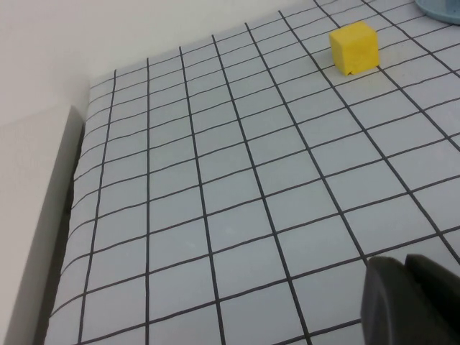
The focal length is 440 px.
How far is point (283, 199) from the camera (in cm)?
32.8
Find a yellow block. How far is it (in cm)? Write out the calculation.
Position in the image: (353, 42)
Opposite edges: (350, 25), (360, 71)
Apparent span = √((360 - 350)² + (71 - 25)²) = 47 px
Actual span ≈ 4.6 cm
Distance from the camera = focal length × actual span / apparent span = 440 × 4.6 / 47 = 43.1 cm
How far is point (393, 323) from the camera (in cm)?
8.2
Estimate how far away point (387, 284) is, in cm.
9.6
